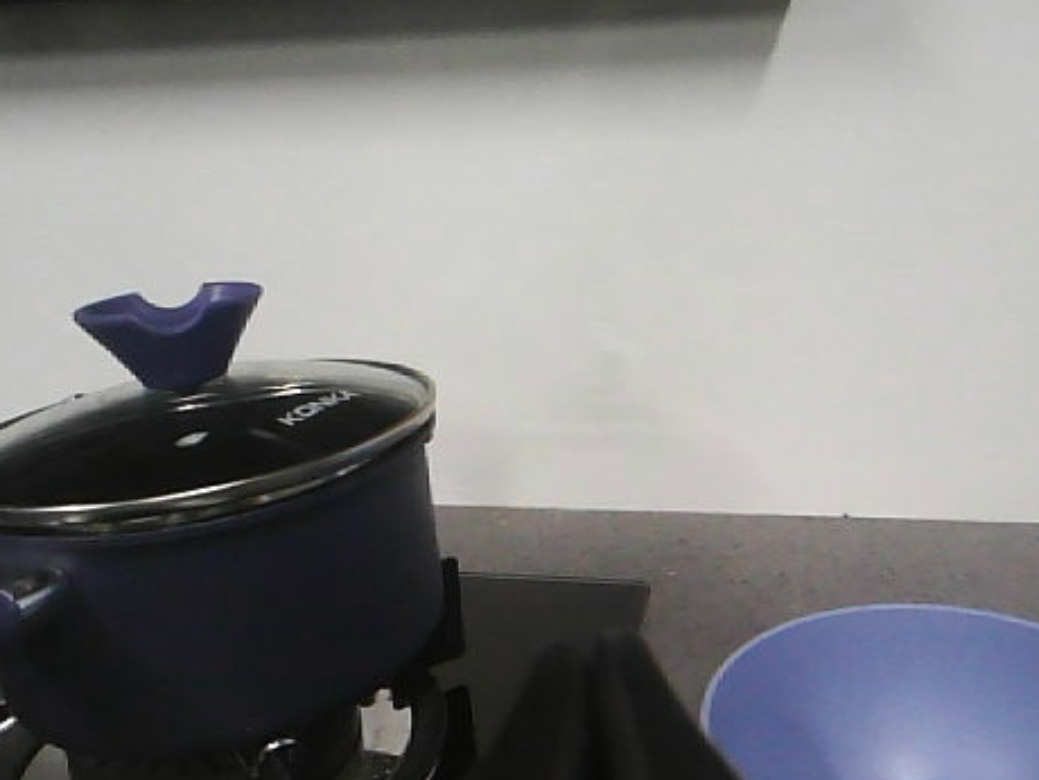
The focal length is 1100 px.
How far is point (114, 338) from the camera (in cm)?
37.5
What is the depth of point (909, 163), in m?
0.60
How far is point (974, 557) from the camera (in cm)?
60.2
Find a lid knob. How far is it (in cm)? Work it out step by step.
Location: (175, 349)
Endpoints: (168, 308), (179, 391)
Span in the image = √((179 − 168)² + (391 − 308)²) = 84 px
True span ≈ 3.0 cm
Distance = focal length × true span ÷ span in the image = 1100 × 3.0 ÷ 84 = 39.3 cm
